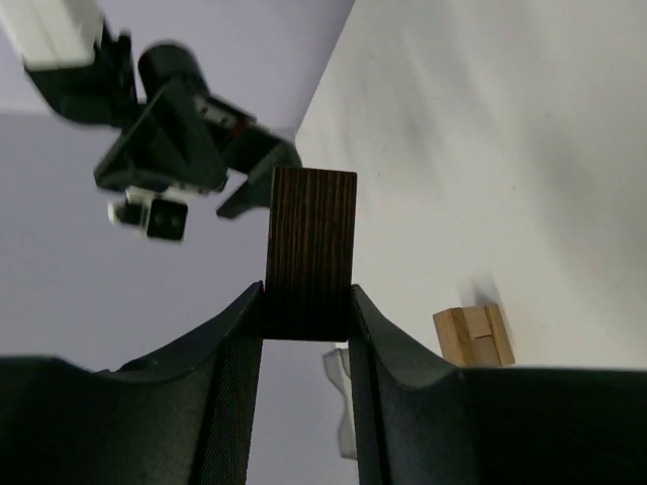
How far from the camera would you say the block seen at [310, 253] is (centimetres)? 13.8 cm.
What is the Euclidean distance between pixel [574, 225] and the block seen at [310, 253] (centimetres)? 27.6 cm.
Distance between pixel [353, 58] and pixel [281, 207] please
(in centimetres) 59.5 cm.
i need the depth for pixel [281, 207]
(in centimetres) 13.8 cm.
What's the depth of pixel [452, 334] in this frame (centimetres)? 37.6 cm.
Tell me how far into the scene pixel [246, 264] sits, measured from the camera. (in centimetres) 79.8 cm.
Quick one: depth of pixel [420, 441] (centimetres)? 5.2 cm.
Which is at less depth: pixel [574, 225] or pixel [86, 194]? Pixel [574, 225].
